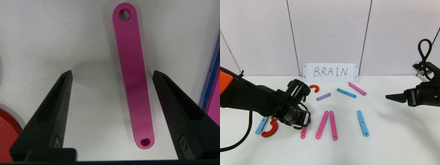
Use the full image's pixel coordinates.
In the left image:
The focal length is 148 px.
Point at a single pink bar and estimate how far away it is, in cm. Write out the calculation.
Location: (133, 75)
Opposite edges: (123, 78), (145, 74)
Span in the image = sqrt((145 - 123)^2 + (78 - 74)^2) = 22 px
True span ≈ 1.8 cm
Depth = focal length * true span / span in the image = 148 * 1.8 / 22 = 12.1 cm
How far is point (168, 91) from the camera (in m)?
0.09
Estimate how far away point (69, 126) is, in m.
0.14
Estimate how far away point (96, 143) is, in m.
0.14
